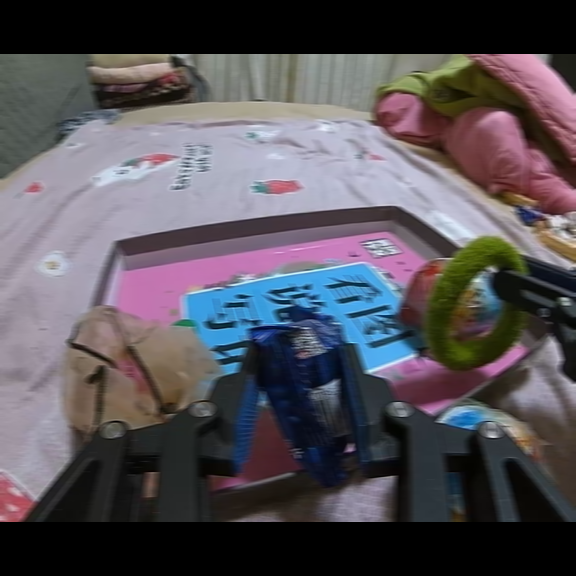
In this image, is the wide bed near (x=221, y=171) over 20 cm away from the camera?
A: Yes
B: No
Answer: A
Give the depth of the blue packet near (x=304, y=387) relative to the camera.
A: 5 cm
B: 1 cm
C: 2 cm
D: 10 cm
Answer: D
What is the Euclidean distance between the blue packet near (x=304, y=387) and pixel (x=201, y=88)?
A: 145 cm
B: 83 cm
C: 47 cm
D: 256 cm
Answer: D
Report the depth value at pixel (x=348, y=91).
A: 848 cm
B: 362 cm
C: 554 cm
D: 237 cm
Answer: D
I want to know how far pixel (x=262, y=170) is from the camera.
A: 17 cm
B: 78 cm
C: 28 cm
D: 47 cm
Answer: D
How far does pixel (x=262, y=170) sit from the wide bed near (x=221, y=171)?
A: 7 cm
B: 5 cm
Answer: A
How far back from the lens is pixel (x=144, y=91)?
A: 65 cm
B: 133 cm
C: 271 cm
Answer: B
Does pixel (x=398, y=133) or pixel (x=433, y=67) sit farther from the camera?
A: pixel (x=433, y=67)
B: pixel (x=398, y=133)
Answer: A
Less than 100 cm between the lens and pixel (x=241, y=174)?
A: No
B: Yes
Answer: B
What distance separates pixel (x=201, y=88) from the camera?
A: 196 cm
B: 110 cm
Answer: A
